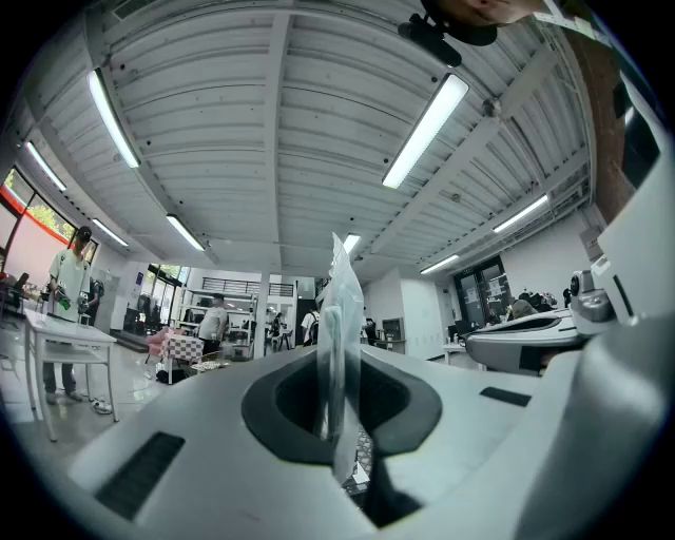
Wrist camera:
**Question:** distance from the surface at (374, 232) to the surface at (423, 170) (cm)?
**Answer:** about 146.5 cm

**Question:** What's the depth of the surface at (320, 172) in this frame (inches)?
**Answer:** about 69.3 in

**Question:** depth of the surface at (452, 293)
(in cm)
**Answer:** about 463.0 cm

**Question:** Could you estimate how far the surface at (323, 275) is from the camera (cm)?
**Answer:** about 471.7 cm

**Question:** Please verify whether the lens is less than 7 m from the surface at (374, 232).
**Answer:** yes

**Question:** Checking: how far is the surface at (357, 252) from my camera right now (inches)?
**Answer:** about 147.6 in

